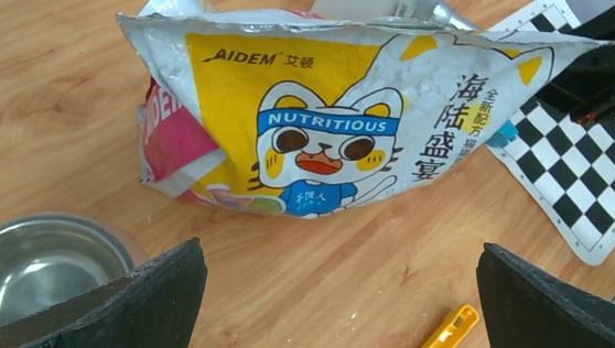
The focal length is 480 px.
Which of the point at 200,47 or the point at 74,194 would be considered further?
the point at 74,194

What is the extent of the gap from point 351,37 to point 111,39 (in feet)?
1.21

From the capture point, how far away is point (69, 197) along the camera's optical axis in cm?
44.8

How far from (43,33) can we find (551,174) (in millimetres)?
617

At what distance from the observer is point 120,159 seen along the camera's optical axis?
0.47 m

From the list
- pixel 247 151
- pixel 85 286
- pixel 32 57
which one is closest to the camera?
pixel 247 151

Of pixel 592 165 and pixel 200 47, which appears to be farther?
pixel 592 165

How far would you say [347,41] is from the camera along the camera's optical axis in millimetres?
243

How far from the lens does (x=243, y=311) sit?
1.465 feet

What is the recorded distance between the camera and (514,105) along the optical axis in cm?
25.3

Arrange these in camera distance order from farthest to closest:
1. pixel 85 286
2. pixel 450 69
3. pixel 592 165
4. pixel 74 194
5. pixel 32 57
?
1. pixel 592 165
2. pixel 32 57
3. pixel 74 194
4. pixel 85 286
5. pixel 450 69

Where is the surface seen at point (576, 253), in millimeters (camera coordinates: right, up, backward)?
(342, -101, -574)

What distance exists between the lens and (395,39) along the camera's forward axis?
239mm

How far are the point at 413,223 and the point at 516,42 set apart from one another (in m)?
0.33

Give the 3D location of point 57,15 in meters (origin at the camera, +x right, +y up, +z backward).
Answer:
(-0.256, 0.162, -0.516)

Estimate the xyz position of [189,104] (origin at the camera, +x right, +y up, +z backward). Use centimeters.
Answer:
(-6.5, 3.9, -27.4)

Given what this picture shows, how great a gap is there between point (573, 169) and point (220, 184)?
0.52 m

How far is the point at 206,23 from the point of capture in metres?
0.24

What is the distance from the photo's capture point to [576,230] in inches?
23.14

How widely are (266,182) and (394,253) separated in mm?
247

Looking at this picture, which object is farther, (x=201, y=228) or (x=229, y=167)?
(x=201, y=228)

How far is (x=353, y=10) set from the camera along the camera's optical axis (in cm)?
53.7

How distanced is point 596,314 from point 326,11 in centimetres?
52.4
